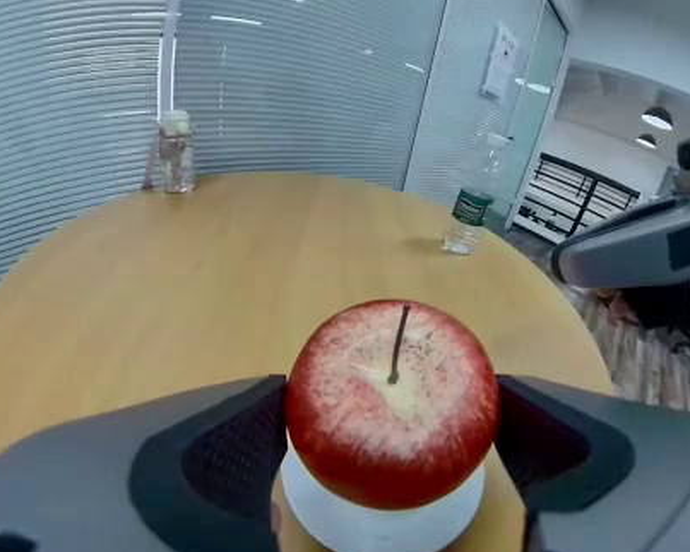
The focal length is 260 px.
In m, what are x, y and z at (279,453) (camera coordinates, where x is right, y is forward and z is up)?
(-0.023, 0.078, -0.058)

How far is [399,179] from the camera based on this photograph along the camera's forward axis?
1.268 meters

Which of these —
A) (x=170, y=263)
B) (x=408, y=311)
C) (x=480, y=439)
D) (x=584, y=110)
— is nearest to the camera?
(x=480, y=439)

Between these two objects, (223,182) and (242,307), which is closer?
(242,307)

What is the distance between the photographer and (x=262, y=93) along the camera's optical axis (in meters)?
0.718

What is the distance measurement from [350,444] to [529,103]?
2.709m

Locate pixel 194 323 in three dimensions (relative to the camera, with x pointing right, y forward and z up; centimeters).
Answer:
(-16.2, 26.6, -5.1)

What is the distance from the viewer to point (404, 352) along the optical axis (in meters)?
0.072

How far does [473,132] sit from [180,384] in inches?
72.76

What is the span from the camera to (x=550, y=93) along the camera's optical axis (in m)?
1.744

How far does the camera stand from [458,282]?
375 mm

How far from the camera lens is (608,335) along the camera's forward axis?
1219 mm

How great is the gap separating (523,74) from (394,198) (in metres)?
1.888

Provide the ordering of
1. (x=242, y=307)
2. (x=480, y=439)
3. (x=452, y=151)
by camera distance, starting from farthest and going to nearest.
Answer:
(x=452, y=151), (x=242, y=307), (x=480, y=439)

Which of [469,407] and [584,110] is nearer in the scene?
[469,407]

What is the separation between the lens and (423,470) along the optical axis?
54mm

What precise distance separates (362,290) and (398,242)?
0.533 ft

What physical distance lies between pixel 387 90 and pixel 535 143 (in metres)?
2.226

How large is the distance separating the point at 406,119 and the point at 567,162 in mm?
2591

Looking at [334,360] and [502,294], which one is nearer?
[334,360]

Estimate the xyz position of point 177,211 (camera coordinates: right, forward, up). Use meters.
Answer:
(-0.334, 0.473, 0.120)

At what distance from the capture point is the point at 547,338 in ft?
0.919

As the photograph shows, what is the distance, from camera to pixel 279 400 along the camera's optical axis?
3.04 inches
